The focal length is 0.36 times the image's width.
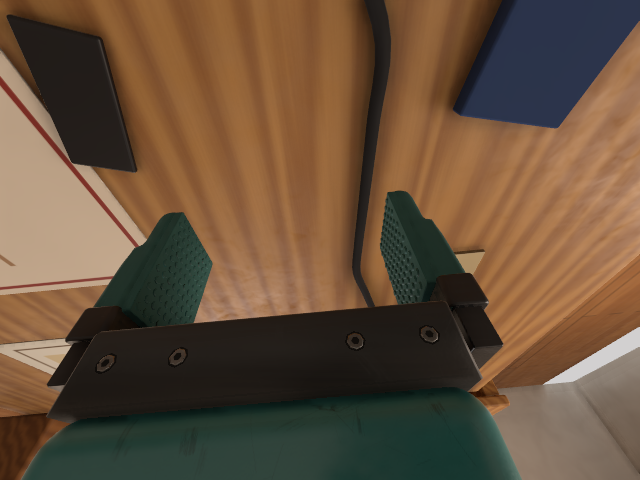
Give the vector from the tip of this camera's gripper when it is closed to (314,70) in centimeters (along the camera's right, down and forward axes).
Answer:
(0.9, -17.3, 13.3)

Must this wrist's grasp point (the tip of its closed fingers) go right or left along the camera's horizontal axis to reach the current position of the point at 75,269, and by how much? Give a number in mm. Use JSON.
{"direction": "left", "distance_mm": 415}

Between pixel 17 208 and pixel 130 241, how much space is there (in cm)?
13.7

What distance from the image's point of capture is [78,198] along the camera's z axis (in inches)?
13.64

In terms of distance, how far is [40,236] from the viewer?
15.26 inches

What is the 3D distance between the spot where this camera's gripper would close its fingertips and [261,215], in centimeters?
27.2

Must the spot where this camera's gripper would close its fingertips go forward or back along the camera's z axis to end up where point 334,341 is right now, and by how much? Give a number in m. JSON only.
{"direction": "back", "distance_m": 0.069}

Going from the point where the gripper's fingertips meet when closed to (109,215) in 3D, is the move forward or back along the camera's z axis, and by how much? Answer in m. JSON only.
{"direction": "forward", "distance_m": 0.239}

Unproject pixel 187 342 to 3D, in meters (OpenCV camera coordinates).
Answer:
(-0.034, 0.026, 0.064)

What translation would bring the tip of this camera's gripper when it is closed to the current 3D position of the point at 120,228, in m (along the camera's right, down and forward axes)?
(-0.291, -0.013, 0.256)

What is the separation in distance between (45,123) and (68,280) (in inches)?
12.36

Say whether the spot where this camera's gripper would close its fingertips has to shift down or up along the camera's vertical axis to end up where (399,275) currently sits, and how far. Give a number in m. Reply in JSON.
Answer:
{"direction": "down", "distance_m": 0.020}

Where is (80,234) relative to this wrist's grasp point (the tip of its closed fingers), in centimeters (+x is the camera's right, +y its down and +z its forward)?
(-35.6, -0.4, 25.9)

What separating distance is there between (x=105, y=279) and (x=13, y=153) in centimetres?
24.4

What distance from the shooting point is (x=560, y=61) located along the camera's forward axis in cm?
25.3

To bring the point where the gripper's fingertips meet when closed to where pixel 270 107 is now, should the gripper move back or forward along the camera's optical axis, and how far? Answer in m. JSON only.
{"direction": "forward", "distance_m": 0.155}

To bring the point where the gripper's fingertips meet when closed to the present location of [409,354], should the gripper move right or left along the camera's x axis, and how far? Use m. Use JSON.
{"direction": "right", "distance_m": 0.035}

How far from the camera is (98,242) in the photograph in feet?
1.323

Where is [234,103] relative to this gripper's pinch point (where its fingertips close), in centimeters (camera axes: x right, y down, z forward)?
(-8.0, -14.8, 15.0)

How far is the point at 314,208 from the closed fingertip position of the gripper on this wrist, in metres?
0.260
